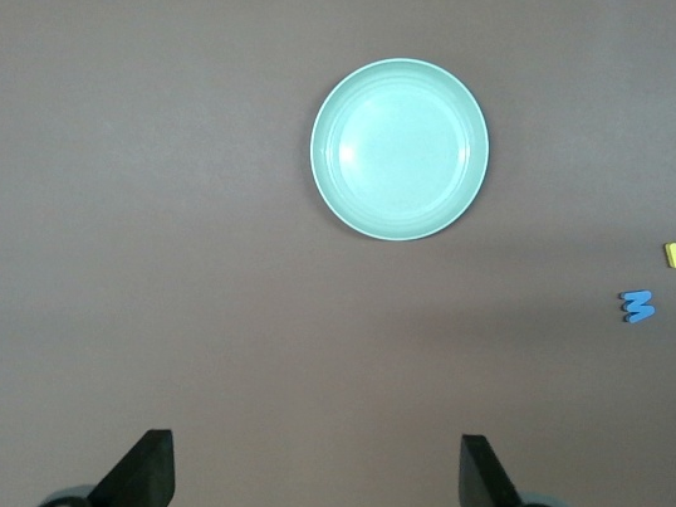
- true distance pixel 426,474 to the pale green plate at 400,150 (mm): 416
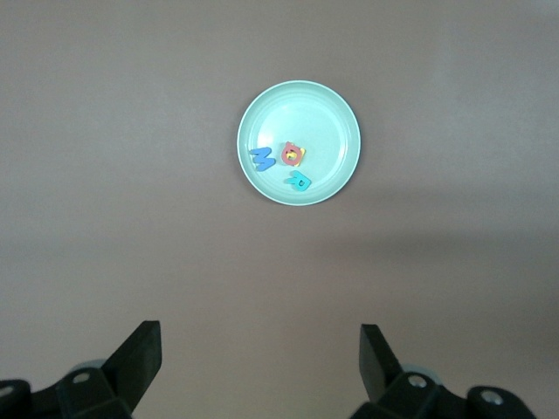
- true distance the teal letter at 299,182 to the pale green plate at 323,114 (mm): 118
